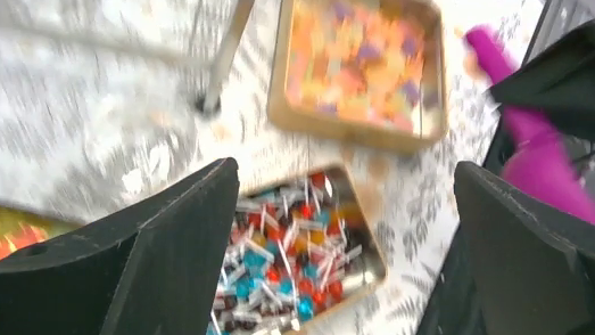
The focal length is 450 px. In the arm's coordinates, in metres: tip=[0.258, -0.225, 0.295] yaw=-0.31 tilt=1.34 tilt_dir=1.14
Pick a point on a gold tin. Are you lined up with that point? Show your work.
Gold tin: pixel (364, 277)
Going straight down, the gripper lands at: (204, 262)
Gap right in the image ≈ 0.148 m
Gap up in the image ≈ -0.007 m
Image right, in the arm's axes = (cos(yaw), sin(yaw)) = (cos(-0.31), sin(-0.31)) = (0.952, -0.305)
Image up, in the arm's axes = (-sin(yaw), cos(yaw)) = (0.305, 0.952)
Move = gap right × image right + gap up × image up = 0.148 × (0.952, -0.305) + (-0.007) × (0.305, 0.952) = (0.139, -0.052) m
Goal = tip + move = (0.258, -0.225) + (0.139, -0.052) = (0.397, -0.277) m
Distance to move = √(0.139² + (-0.052)²) = 0.148 m
Lined up (within 0.02 m)? 0.148 ≥ 0.02, so no
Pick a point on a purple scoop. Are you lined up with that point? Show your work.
Purple scoop: pixel (538, 169)
Going straight down, the gripper lands at: (204, 262)
Gap right in the image ≈ 0.165 m
Gap up in the image ≈ 0.042 m
Image right, in the arm's axes = (cos(yaw), sin(yaw)) = (cos(-0.31), sin(-0.31)) = (0.952, -0.305)
Image up, in the arm's axes = (-sin(yaw), cos(yaw)) = (0.305, 0.952)
Move = gap right × image right + gap up × image up = 0.165 × (0.952, -0.305) + 0.042 × (0.305, 0.952) = (0.170, -0.010) m
Goal = tip + move = (0.258, -0.225) + (0.170, -0.010) = (0.428, -0.235) m
Distance to move = √(0.170² + (-0.010)²) = 0.170 m
Lined up (within 0.02 m)? 0.170 ≥ 0.02, so no
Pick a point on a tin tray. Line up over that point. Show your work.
Tin tray: pixel (360, 48)
Going straight down, the gripper lands at: (204, 262)
Gap right in the image ≈ 0.136 m
Gap up in the image ≈ 0.237 m
Image right, in the arm's axes = (cos(yaw), sin(yaw)) = (cos(-0.31), sin(-0.31)) = (0.952, -0.305)
Image up, in the arm's axes = (-sin(yaw), cos(yaw)) = (0.305, 0.952)
Move = gap right × image right + gap up × image up = 0.136 × (0.952, -0.305) + 0.237 × (0.305, 0.952) = (0.202, 0.184) m
Goal = tip + move = (0.258, -0.225) + (0.202, 0.184) = (0.460, -0.041) m
Distance to move = √(0.202² + 0.184²) = 0.273 m
Lined up before the move (within 0.02 m)? 0.273 ≥ 0.02, so no
